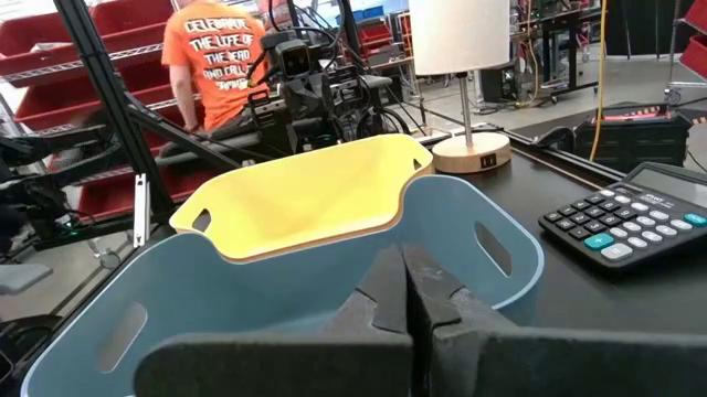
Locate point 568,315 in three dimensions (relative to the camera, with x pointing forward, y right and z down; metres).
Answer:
(0.298, 0.176, 0.095)

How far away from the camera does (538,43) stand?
466.2 centimetres

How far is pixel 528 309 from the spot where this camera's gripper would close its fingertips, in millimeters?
101

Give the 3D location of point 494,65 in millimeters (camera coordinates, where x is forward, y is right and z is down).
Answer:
(570, 217, -218)

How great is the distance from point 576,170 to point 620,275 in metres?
0.257

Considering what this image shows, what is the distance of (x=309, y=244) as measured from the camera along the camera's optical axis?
1.100ft

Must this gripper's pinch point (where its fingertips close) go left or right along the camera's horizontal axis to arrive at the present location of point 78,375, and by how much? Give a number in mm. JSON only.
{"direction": "left", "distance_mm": 166}

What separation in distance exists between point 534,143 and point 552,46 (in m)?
4.863

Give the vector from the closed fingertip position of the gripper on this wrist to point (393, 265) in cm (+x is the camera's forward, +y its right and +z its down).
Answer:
(-2.0, -0.2, -0.3)

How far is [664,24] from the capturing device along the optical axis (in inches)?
144.83

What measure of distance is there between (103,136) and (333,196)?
27.99 inches

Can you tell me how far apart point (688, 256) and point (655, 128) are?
2.322 metres

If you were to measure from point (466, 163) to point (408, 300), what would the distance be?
1.907 feet

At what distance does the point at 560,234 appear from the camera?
0.381 meters

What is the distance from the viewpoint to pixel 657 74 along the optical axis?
3.816m

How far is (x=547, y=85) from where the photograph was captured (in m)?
4.700

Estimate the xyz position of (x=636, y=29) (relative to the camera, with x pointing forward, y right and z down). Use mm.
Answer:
(3990, 3127, -1946)

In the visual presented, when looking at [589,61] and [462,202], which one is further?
[589,61]

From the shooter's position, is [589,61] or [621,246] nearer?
[621,246]

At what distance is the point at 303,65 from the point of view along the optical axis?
589 millimetres

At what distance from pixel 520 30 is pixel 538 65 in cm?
51.4

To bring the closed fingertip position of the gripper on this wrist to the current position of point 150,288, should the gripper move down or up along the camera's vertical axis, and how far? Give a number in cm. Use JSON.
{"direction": "down", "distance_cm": 5.1}

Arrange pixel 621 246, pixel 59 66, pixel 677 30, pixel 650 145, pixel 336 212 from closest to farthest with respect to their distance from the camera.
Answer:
1. pixel 621 246
2. pixel 336 212
3. pixel 650 145
4. pixel 59 66
5. pixel 677 30

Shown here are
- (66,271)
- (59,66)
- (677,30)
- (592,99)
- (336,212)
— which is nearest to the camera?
(336,212)

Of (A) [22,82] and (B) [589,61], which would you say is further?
(B) [589,61]

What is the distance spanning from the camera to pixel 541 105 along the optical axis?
4.515m

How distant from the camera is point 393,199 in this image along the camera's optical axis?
0.507m
